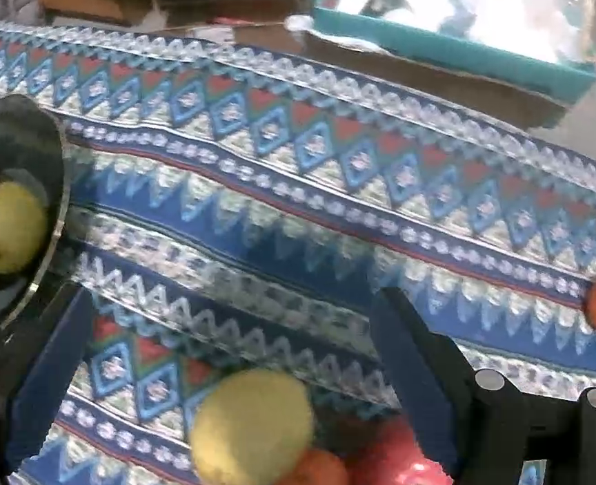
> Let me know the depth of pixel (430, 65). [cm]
42.3 cm.
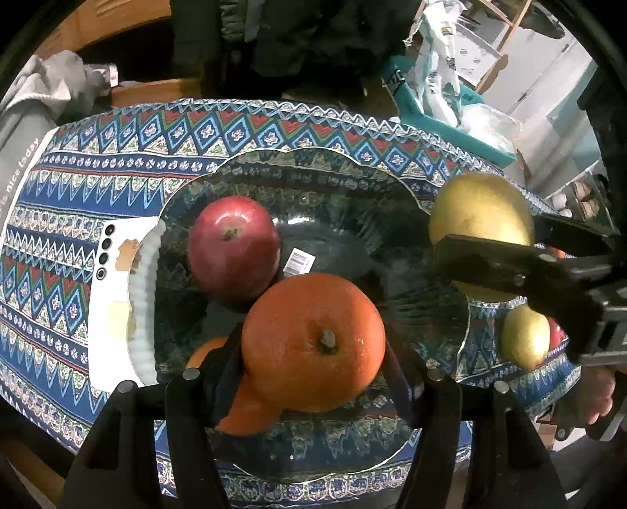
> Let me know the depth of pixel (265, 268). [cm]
15.9 cm.
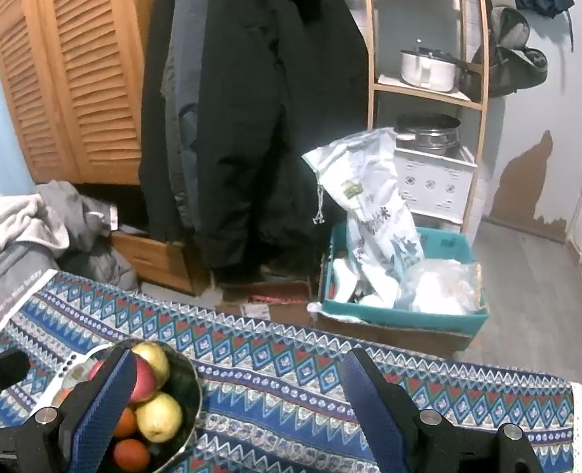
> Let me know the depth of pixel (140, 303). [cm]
53.4 cm.
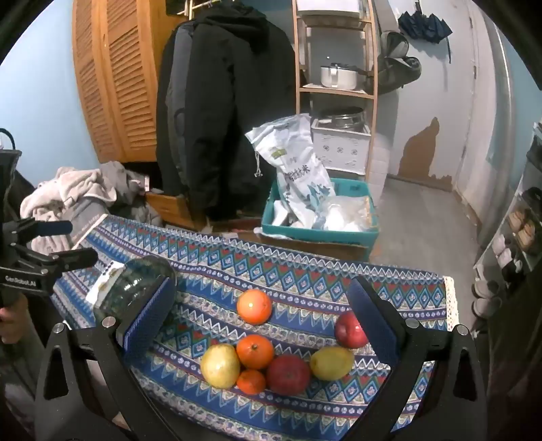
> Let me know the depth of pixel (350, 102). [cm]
82.3 cm.
